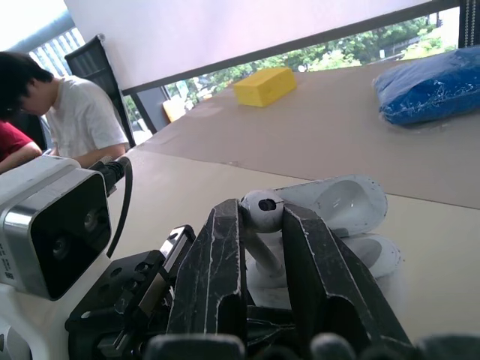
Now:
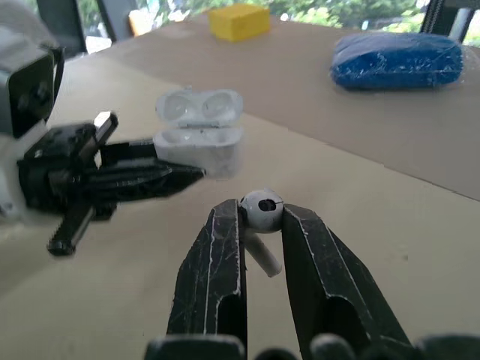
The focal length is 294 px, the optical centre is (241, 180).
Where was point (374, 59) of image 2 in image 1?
[431, 87]
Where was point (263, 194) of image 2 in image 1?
moved
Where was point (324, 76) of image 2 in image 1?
[372, 118]
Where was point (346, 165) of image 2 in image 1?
[446, 219]
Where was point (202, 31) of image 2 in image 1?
[230, 104]
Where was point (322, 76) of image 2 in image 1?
[370, 119]
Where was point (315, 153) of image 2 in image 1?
[399, 211]
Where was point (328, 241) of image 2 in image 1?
on the gripper
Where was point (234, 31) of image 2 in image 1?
[262, 96]
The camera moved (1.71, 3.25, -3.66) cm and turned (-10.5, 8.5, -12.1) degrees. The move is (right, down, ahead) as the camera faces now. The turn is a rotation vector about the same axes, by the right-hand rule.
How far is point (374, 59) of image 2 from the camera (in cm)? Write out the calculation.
Match in image 1: (431, 87)
Lens distortion: small
Corrected for the turn = (431, 87) rotated by (10.5, -8.5, 12.1) degrees = (404, 73)
Parallax in x = 404 - 374 = 30 px
Pixels from centre = 404 - 241 = 163 px
Depth = (focal length * move right - pixels from centre * move ahead) / parallax = (294 * 1.71 - 163 * (-3.66)) / 30 = (502.74 - (-596.58)) / 30 = 1099.32 / 30 = 36.6 cm
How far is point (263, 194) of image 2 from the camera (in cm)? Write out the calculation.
Match in image 1: it moved, so can't triangulate
Estimated depth ~ 9.7 cm
